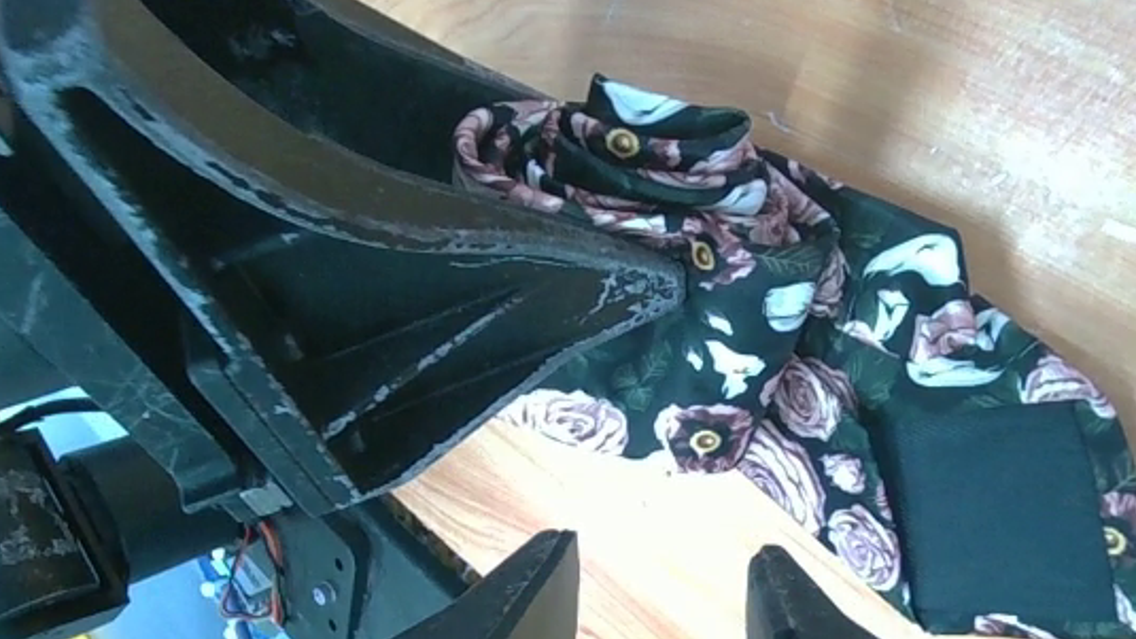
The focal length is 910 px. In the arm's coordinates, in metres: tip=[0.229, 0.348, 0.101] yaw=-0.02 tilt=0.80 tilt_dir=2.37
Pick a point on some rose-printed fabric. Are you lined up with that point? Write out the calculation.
Rose-printed fabric: pixel (831, 340)
Going straight down, the gripper lands at: (879, 420)
Error right in the picture: about -0.013 m
Error up in the picture: about 0.017 m
Picture right, in the arm's axes = (cos(yaw), sin(yaw)) = (cos(-0.02), sin(-0.02)) = (1.000, -0.020)
Picture up, in the arm's axes = (-sin(yaw), cos(yaw)) = (0.020, 1.000)
Move = error right * picture right + error up * picture up = -0.013 * (1.000, -0.020) + 0.017 * (0.020, 1.000) = (-0.013, 0.017) m
Target = tip + move = (0.229, 0.348) + (-0.013, 0.017) = (0.216, 0.365) m
Length of the move = sqrt((-0.013)^2 + 0.017^2) = 0.021 m
Lined up (within 0.02 m)? 0.021 >= 0.02, so no
